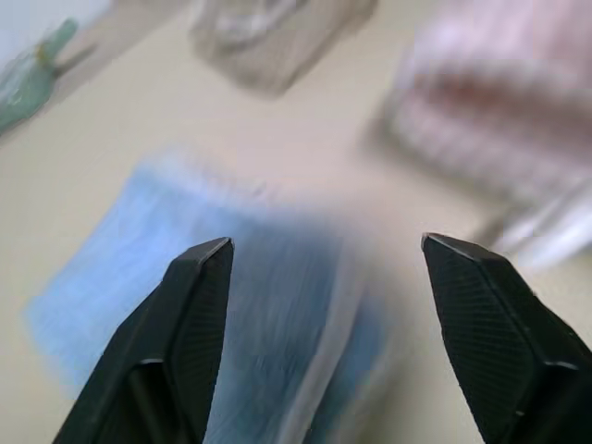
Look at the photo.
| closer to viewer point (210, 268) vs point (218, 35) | point (210, 268) |
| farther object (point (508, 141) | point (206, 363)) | point (508, 141) |
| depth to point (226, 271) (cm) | 9.5 |
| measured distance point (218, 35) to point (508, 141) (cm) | 23.8 |
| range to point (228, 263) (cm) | 9.7 |
